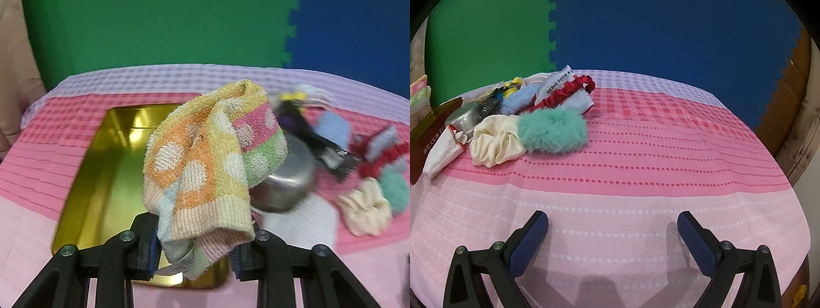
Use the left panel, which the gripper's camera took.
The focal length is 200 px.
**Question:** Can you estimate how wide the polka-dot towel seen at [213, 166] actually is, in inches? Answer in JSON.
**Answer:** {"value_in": 2.7}

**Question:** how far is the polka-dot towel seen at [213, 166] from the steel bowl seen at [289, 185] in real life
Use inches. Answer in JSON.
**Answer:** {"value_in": 6.6}

